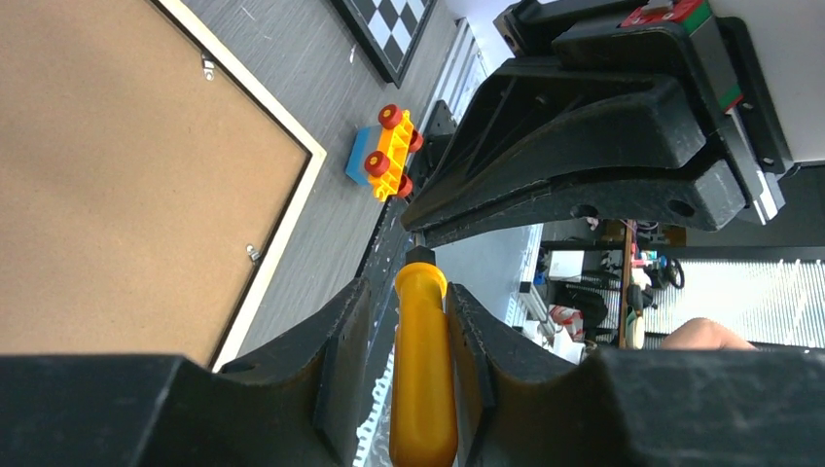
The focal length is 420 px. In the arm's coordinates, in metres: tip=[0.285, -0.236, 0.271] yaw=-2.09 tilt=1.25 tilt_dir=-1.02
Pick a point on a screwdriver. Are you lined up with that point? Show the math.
Screwdriver: pixel (423, 370)
Going straight down, the gripper lands at: (405, 286)
Gap right in the image: about -0.028 m (measured parallel to the ground, though from here the point appears right of the landing spot)
Gap up in the image: about -0.022 m
Image right, in the arm's axes = (cos(yaw), sin(yaw)) = (cos(-2.09), sin(-2.09)) = (-0.496, -0.868)
Image up, in the arm's axes = (-sin(yaw), cos(yaw)) = (0.868, -0.496)
Move = gap right * image right + gap up * image up = -0.028 * (-0.496, -0.868) + (-0.022) * (0.868, -0.496) = (-0.005, 0.035) m
New position = tip + move = (0.285, -0.236) + (-0.005, 0.035) = (0.280, -0.201) m
Length of the move = sqrt((-0.005)^2 + 0.035^2) = 0.035 m
Lined up (within 0.02 m)? 0.035 >= 0.02, so no
